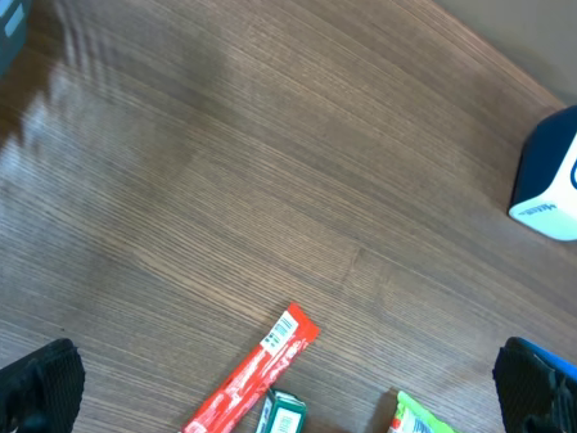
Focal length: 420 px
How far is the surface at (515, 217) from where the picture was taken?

430mm

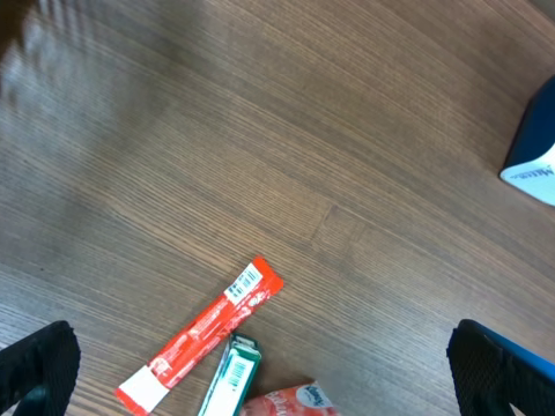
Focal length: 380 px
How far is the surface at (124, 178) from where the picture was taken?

292mm

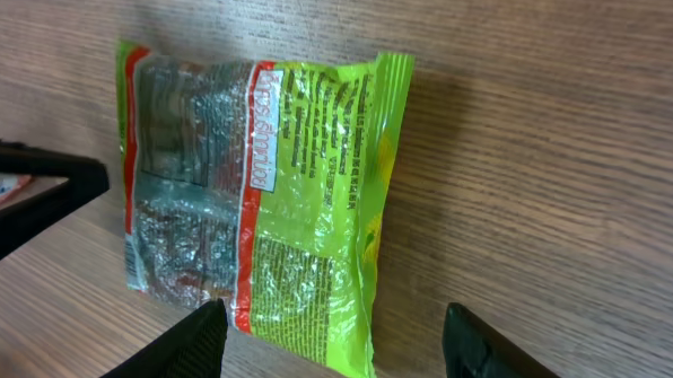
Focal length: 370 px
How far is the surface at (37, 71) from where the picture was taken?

230mm

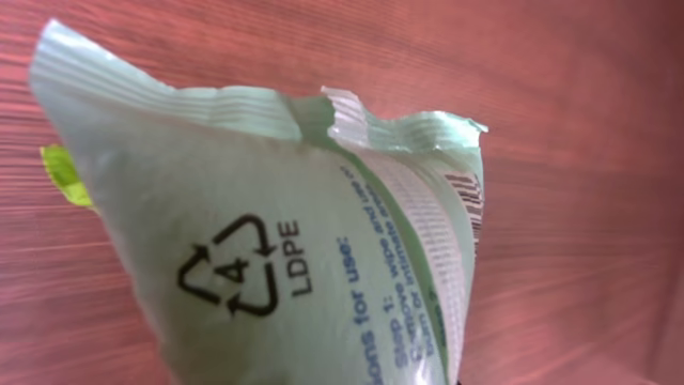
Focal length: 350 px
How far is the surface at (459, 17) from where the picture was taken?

206mm

